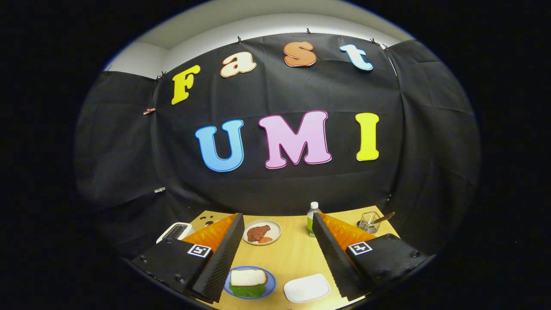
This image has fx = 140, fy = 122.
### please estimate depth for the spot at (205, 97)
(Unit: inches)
~28.1 inches

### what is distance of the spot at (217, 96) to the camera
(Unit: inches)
~27.8 inches

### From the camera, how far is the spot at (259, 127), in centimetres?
~71.3 centimetres

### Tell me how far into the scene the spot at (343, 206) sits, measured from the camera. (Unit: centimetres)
~75.5 centimetres

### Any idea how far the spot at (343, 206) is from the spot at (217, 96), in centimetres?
~108.1 centimetres

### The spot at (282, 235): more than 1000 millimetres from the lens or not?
no

